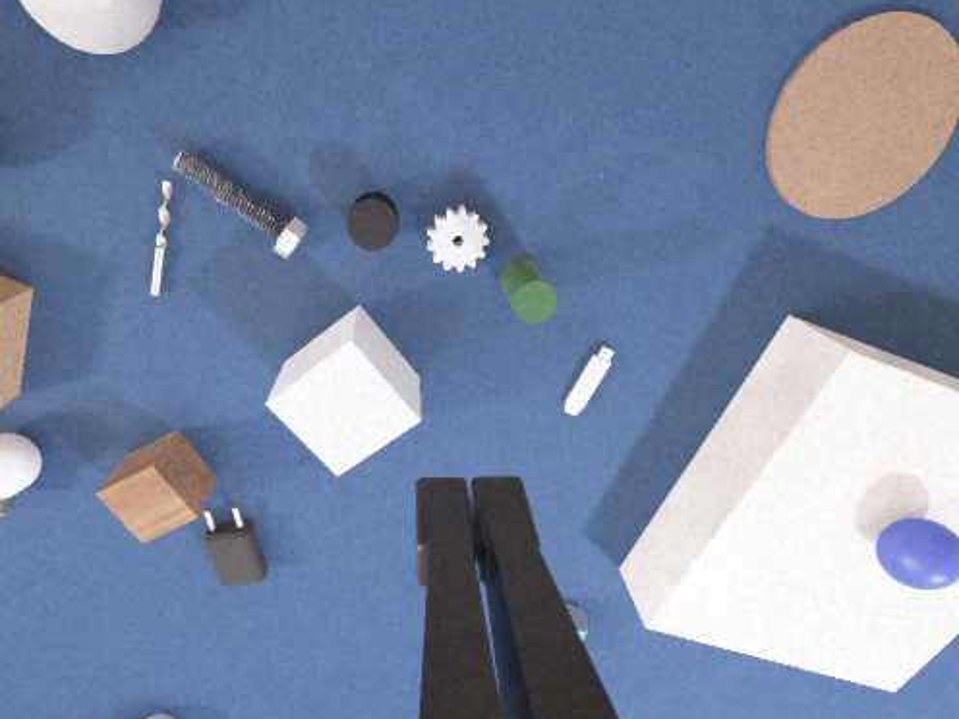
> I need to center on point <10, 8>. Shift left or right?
left
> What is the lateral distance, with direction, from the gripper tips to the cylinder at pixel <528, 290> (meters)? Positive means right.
0.05
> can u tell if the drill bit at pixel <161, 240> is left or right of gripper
left
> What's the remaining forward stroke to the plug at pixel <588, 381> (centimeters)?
24
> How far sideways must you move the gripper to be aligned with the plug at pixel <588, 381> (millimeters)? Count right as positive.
98
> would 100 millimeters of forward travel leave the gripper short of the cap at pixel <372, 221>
yes
